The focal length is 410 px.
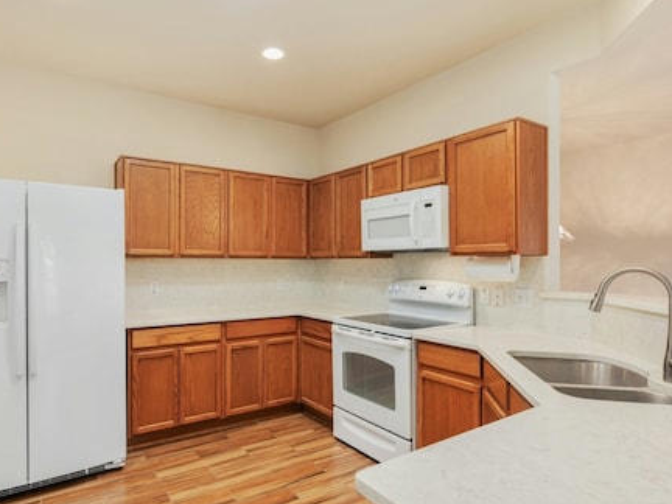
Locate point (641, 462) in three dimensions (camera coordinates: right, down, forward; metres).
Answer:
(0.66, 0.46, 0.95)

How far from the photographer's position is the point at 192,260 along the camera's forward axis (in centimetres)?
364

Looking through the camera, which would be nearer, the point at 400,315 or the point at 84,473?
the point at 84,473

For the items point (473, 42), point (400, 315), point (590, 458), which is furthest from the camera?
point (400, 315)

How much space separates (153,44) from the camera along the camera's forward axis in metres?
2.69

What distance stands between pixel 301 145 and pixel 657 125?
350 centimetres

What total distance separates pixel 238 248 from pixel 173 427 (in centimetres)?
152

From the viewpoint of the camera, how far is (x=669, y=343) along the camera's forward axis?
5.25ft

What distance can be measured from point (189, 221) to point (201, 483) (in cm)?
193

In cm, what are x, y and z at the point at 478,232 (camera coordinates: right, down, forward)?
(87, -12, 265)

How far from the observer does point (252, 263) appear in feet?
13.1

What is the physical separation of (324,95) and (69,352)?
9.16 feet

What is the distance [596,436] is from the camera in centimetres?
109

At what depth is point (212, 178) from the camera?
3444 mm

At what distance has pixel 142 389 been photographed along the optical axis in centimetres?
275

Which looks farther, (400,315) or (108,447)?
(400,315)

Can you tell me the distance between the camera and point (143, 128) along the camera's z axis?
3409 mm

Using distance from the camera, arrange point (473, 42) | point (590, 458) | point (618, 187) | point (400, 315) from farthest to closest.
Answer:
point (618, 187) > point (400, 315) > point (473, 42) > point (590, 458)

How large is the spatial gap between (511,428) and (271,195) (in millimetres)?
3069

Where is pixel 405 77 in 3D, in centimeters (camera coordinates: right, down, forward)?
(52, -137, 335)

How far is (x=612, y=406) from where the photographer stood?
132 centimetres

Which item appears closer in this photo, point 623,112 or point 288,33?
point 288,33

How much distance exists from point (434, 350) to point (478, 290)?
2.43 ft
